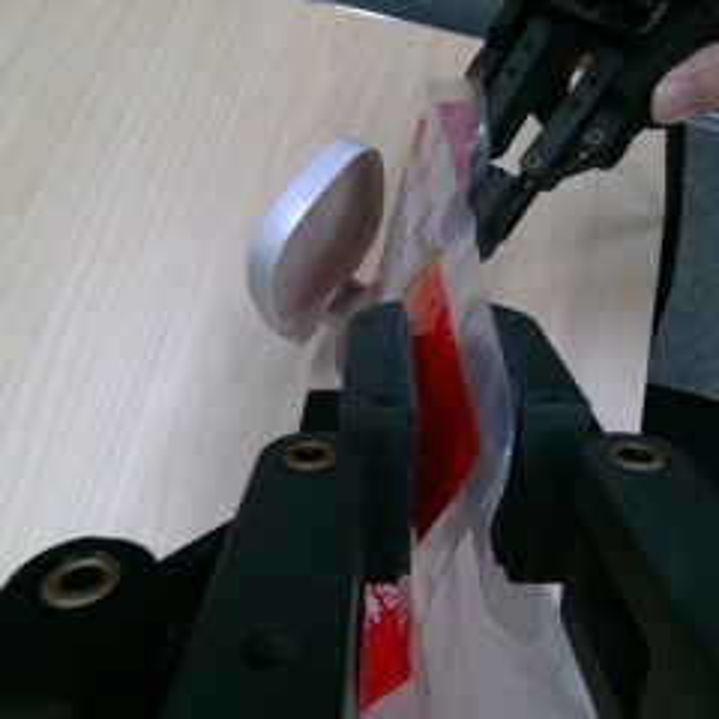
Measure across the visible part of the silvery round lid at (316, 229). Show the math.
Actual size ≈ 8.0 cm
Edges: (283, 335), (346, 138)
Size in the image = sqrt((346 - 283)^2 + (335 - 138)^2) = 207 px
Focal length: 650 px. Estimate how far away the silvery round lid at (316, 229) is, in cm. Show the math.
Distance from the camera = focal length * actual size / size in the image = 650 * 8.0 / 207 = 25.1 cm
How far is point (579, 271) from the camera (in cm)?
42.2
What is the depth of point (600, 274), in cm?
42.1
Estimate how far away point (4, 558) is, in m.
0.345
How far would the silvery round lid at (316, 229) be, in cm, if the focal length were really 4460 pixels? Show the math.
Distance from the camera = focal length * actual size / size in the image = 4460 * 8.0 / 207 = 172.4 cm
